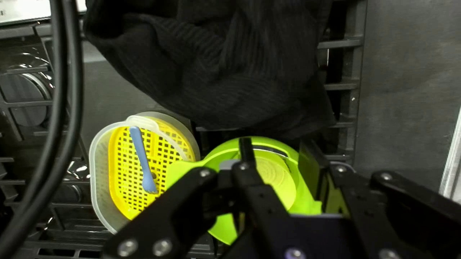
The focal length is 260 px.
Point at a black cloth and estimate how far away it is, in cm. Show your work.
Location: (216, 71)
Edge pixels: (117, 71), (317, 71)
Size in the image = 317 - 117 = 200 px
True size ~ 24.4 cm
Depth = focal length * true size / size in the image = 260 * 24.4 / 200 = 31.7 cm
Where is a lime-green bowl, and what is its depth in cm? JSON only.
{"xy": [277, 176], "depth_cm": 38.4}
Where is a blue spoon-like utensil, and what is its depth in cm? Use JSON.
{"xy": [143, 160], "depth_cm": 42.5}
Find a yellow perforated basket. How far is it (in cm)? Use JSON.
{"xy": [124, 173], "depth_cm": 48.7}
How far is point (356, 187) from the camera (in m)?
0.106
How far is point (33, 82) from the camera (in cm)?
47.8
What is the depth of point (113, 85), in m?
0.437
